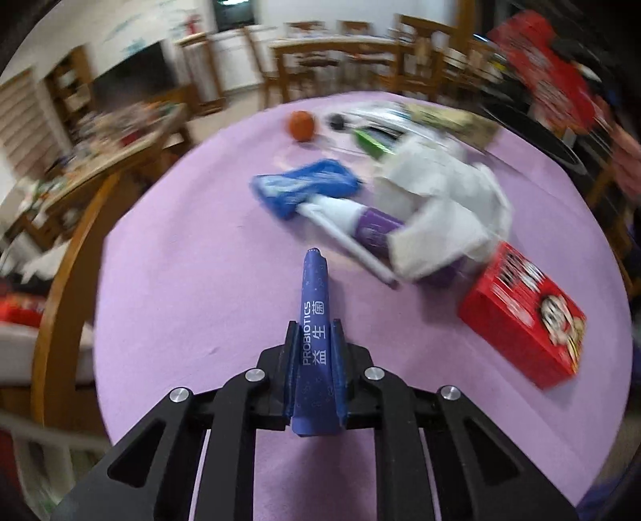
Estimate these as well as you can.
Prompt: Roughly how far is the point at (x=361, y=392) from the point at (x=343, y=253) in the actual scene? [millimetres]
Response: 98

Prompt: Give the depth of the point at (x=343, y=253) relative to the camera. [millimetres]
Response: 156

Prompt: What's the spatial distance between the point at (x=354, y=152) and the point at (x=212, y=129)? [millimetres]
Response: 2390

Prompt: I wonder if the point at (x=354, y=152) is further away from the camera than the point at (x=488, y=362).
Response: Yep

Prompt: Need depth of the point at (x=212, y=129) from the camera. [millimetres]
Response: 1991

Prompt: is the point at (x=252, y=315) nearer to camera compared to the point at (x=361, y=392)
Response: Nope

Prompt: Need depth of the point at (x=159, y=305) from the camera. [millimetres]
Response: 145

